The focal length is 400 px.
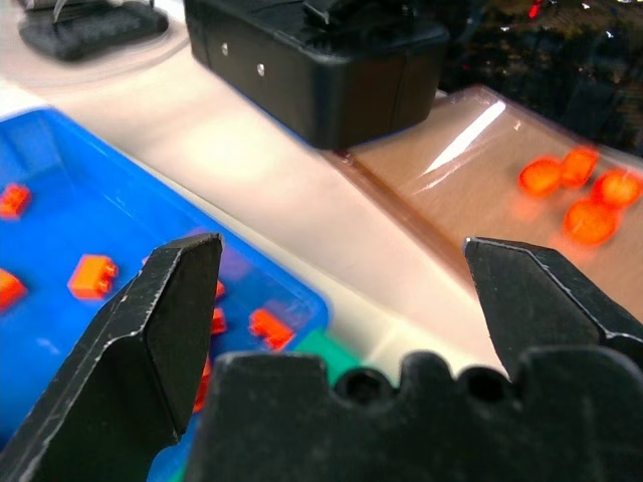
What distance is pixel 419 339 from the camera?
0.908ft

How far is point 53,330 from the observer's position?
0.25 meters

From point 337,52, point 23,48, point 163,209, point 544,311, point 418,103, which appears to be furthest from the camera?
point 23,48

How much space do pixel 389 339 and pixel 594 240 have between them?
215 millimetres

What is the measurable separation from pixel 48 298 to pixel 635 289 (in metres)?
0.44

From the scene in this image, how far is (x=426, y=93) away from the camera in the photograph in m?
0.45

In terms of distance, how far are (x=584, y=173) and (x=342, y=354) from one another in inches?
13.63

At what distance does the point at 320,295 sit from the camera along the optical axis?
0.734ft

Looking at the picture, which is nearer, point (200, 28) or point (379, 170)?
point (379, 170)

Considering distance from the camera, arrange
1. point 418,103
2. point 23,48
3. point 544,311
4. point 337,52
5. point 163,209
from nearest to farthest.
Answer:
point 544,311, point 163,209, point 337,52, point 418,103, point 23,48

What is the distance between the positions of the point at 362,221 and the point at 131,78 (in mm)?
399

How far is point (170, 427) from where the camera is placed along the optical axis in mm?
67

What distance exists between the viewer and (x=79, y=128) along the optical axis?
0.32m

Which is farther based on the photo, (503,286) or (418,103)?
(418,103)

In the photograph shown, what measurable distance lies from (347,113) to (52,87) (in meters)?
0.39

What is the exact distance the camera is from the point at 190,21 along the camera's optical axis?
1.662ft

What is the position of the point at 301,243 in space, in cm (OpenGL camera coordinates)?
(-1.2, -0.2, -34.0)

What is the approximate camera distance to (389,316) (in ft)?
0.95

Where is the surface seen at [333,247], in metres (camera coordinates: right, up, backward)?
(0.014, -0.006, -0.340)

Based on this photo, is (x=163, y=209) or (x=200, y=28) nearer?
(x=163, y=209)

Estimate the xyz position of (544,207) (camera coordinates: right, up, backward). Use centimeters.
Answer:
(21.5, 3.2, -37.2)

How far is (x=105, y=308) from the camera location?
0.07 meters

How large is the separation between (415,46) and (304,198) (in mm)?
187
